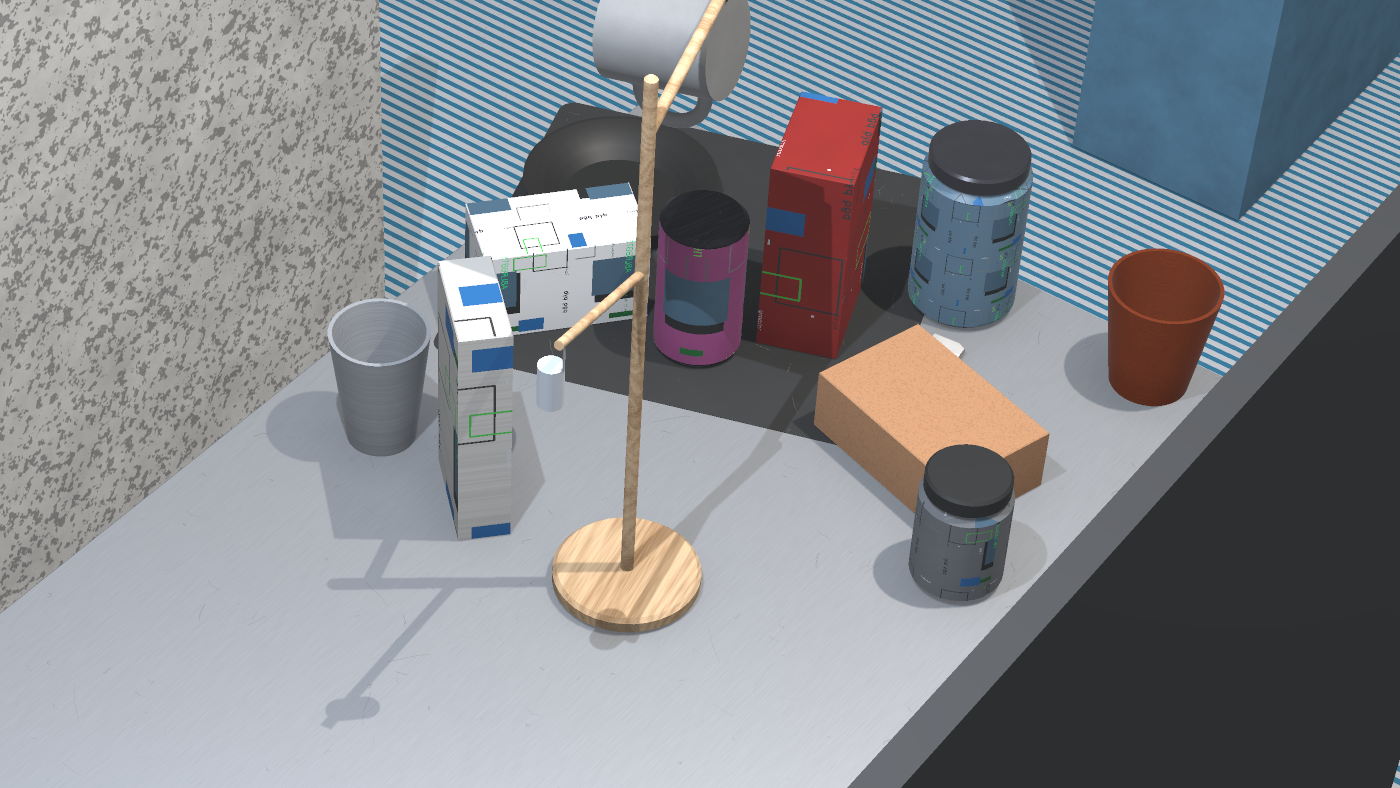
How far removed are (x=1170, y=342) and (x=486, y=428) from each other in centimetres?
51.4

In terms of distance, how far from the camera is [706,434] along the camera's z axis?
2349mm

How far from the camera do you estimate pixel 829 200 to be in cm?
231.9

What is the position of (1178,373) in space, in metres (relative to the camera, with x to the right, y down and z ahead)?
(0.352, -0.015, 2.372)

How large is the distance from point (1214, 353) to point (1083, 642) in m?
1.896

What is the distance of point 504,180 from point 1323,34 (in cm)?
94.3

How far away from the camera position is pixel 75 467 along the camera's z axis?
2.713 m

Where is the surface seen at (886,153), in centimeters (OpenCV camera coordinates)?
(21.7, -28.0, 374.4)

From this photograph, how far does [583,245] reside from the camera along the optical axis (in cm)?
237.9

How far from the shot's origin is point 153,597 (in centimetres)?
220.1

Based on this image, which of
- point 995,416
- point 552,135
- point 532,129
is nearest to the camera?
point 995,416

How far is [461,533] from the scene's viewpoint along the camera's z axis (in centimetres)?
225.1

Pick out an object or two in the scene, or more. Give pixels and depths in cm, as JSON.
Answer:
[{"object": "can", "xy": [700, 277], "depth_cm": 233.9}]

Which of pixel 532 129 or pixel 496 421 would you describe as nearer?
pixel 496 421

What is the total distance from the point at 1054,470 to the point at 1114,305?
0.422ft

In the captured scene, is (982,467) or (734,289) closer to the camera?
(982,467)

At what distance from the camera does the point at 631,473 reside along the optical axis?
2159mm

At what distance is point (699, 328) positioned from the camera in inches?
93.41
